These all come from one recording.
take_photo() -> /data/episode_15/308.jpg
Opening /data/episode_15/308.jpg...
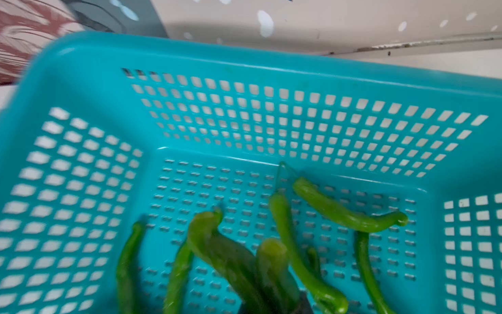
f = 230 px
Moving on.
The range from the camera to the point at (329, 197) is 21 centimetres.
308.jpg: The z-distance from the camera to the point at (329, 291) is 16 centimetres.
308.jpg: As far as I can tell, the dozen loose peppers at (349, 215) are 19 centimetres from the camera.
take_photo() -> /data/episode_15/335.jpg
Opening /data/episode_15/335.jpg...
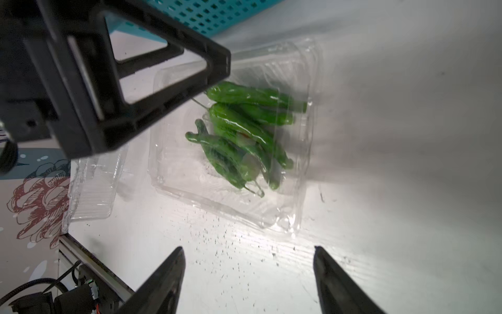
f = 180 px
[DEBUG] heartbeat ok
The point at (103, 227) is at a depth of 40 centimetres.
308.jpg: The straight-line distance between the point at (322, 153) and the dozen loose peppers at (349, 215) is 6 centimetres.
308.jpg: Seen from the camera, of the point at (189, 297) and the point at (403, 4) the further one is the point at (403, 4).
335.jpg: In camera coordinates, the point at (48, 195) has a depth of 55 centimetres.
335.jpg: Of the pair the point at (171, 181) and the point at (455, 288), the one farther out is the point at (171, 181).
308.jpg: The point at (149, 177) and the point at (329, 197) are 18 centimetres apart.
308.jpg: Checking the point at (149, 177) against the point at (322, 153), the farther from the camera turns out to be the point at (149, 177).
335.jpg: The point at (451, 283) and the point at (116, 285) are 52 centimetres apart.
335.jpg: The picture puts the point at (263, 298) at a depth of 20 centimetres.
